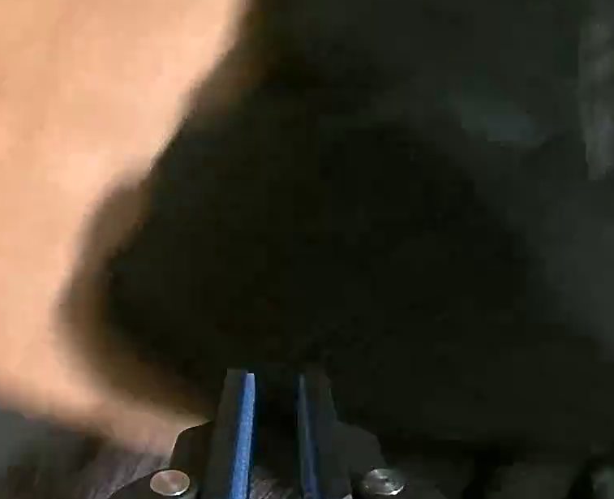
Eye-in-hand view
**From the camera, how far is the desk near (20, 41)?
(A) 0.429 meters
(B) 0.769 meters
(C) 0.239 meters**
C

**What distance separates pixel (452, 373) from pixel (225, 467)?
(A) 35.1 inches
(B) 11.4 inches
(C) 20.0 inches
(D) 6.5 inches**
D

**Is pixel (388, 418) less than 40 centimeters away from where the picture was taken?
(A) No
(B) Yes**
B

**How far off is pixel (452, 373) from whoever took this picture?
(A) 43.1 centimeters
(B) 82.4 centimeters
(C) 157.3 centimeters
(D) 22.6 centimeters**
D

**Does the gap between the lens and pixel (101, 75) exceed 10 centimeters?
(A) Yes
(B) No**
A

